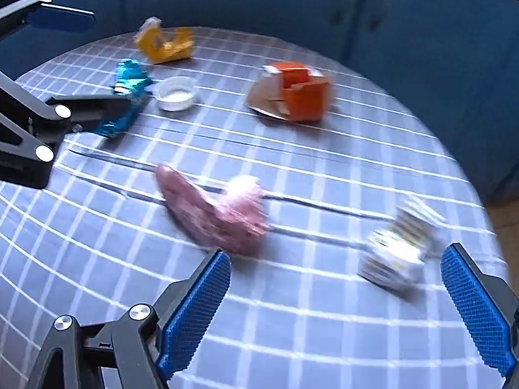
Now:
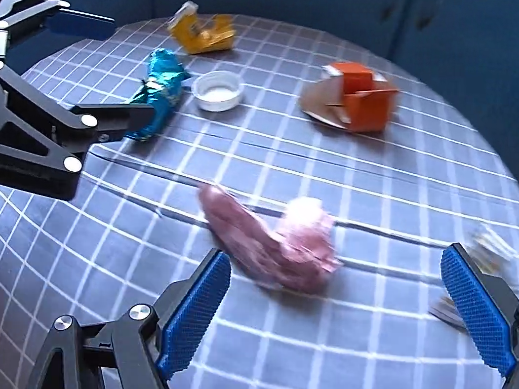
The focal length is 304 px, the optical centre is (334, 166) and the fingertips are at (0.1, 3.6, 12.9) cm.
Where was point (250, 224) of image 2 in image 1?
[193, 194]
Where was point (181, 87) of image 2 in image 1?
[145, 92]
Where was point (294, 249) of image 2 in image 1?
[227, 212]
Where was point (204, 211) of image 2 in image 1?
[160, 189]
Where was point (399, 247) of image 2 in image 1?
[330, 217]
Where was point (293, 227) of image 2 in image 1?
[231, 199]
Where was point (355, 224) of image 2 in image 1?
[289, 198]
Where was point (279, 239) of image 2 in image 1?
[214, 204]
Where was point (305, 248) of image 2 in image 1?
[237, 212]
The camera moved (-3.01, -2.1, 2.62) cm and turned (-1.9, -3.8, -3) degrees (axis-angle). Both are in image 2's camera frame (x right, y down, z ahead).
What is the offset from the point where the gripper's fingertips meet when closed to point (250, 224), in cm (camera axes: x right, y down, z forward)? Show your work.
In image 1: (193, 194)
Lens distortion: large, but it has little effect on this depth
Corrected for the turn = (193, 194) rotated by (1.9, 3.8, 3) degrees = (216, 177)
Disparity in y = 177 - 224 = -47 px
Pixels from centre = 177 - 166 = 11 px
Depth = (focal length * move down - pixels from centre * move ahead) / disparity = (304 * (-2.1) - 11 * 2.62) / (-47) = (-638.4 - 28.82) / (-47) = -667.22 / (-47) = 14.2 cm
Right of the camera ~ -4.1 cm
Down from the camera ~ 2.8 cm
From the fingertips = (right, down, depth) - fingertips = (-4.1, 2.8, 14.2) - (0.1, 3.6, 12.9) = (-4.2, -0.8, 1.3) cm
Between the fingers? maybe
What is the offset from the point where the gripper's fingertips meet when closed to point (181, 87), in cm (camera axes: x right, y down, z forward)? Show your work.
In image 1: (145, 92)
Lens distortion: too large to triangulate
Depth by eye ~ 20.5 cm
Right of the camera ~ -11.6 cm
Down from the camera ~ -6.0 cm
From the fingertips = (right, down, depth) - fingertips = (-11.6, -6.0, 20.5) - (0.1, 3.6, 12.9) = (-11.7, -9.6, 7.6) cm
Between the fingers? no
